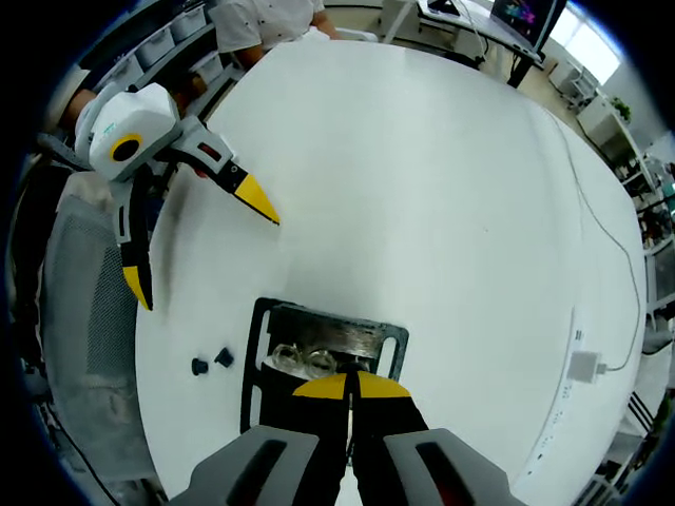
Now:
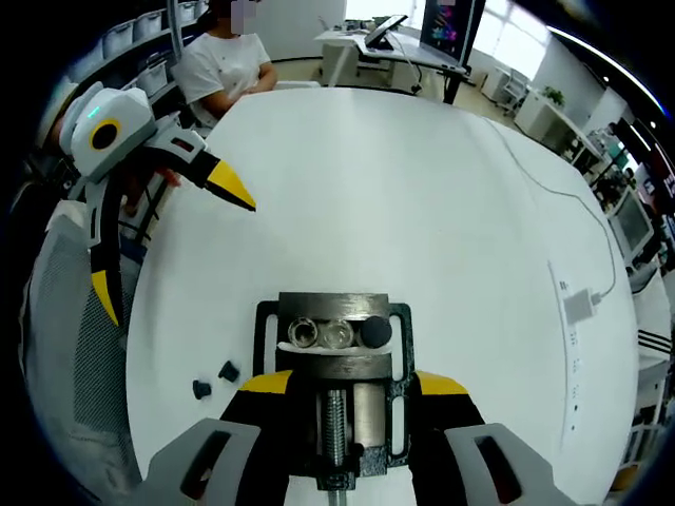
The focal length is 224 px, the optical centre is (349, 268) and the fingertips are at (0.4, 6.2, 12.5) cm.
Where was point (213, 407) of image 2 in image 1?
[209, 386]
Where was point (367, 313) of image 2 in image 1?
[355, 348]
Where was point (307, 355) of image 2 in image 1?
[286, 375]
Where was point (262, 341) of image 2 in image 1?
[257, 334]
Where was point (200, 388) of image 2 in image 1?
[198, 366]
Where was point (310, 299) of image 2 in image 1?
[304, 324]
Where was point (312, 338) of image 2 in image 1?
[295, 362]
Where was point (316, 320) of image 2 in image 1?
[303, 347]
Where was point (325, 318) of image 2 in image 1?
[313, 345]
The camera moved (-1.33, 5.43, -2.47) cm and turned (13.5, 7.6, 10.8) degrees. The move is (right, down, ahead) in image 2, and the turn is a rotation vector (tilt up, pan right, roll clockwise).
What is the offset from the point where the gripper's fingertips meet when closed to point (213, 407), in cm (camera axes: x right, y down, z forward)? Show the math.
In image 1: (209, 386)
Lens distortion: too large to triangulate
Depth ~ 14.7 cm
Right of the camera ~ -12.3 cm
Down from the camera ~ 12.6 cm
Offset = (right, down, depth) - fingertips = (-12.3, 12.6, 14.7) - (0.4, 6.2, 12.5) = (-12.7, 6.4, 2.2) cm
Is that point where the fingertips would close? no
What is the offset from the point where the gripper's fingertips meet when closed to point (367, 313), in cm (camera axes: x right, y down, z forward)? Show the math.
In image 1: (355, 348)
Lens distortion: small
Corrected for the turn = (355, 348) rotated by (-13.5, -7.6, -10.8) degrees = (346, 414)
Shift in y = 414 - 313 = 101 px
Pixels from centre = 414 - 268 = 146 px
Depth = (focal length * move down - pixels from centre * move ahead) / shift = (224 * 5.43 - 146 * (-2.47)) / 101 = (1216.32 - (-360.62)) / 101 = 1576.94 / 101 = 15.6 cm
Right of the camera = (x - centre x) * depth / focal length = (367 - 349) * 15.6 / 224 = 1.3 cm
Down from the camera = (y - centre y) * depth / focal length = (313 - 268) * 15.6 / 224 = 3.1 cm
Offset = (right, down, depth) - fingertips = (1.3, 3.1, 15.6) - (0.4, 6.2, 12.5) = (0.9, -3.1, 3.1) cm
Is that point where the fingertips would close? no
